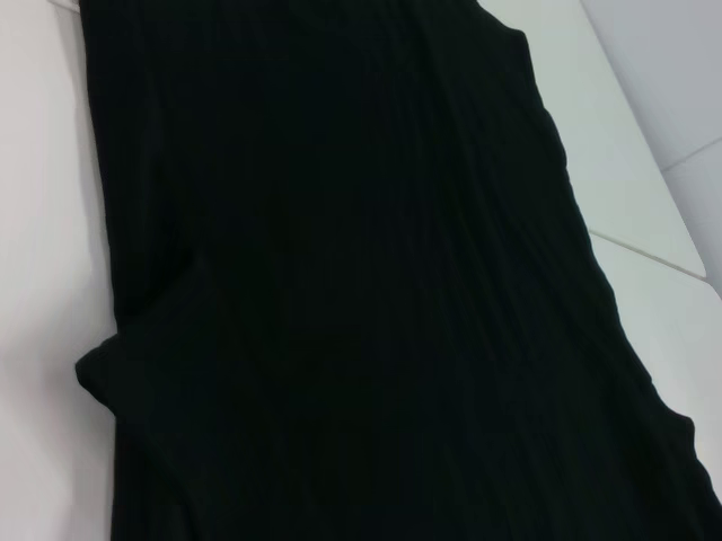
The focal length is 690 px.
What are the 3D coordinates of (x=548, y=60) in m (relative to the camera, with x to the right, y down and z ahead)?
(0.231, -0.255, 0.821)

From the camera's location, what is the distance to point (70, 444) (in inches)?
9.22

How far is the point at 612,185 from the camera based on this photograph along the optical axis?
30.69 inches

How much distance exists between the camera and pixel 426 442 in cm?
35.3

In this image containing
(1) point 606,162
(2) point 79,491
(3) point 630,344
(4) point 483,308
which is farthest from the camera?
(1) point 606,162

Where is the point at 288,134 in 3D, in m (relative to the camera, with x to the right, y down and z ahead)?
(-0.037, -0.080, 0.392)

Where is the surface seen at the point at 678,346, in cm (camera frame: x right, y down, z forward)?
(32.6, 7.2, 69.5)

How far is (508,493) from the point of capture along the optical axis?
382 mm

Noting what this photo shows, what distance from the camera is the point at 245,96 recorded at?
0.381m

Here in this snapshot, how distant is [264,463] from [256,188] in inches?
5.60

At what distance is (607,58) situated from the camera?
1036 mm

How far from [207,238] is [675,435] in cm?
43.8

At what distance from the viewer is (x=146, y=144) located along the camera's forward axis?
307 millimetres

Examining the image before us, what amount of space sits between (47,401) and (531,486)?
0.909 ft

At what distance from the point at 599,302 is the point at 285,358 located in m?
0.362

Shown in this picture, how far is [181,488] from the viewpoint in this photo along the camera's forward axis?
0.238 metres

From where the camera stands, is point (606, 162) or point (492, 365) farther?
point (606, 162)

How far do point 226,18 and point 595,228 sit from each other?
0.431 meters

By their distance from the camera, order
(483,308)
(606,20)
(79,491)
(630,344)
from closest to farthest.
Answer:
(79,491)
(483,308)
(630,344)
(606,20)

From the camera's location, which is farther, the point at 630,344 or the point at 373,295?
the point at 630,344

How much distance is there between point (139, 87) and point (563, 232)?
39.9cm

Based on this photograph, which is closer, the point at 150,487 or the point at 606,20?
the point at 150,487

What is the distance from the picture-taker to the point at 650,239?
2.595 ft
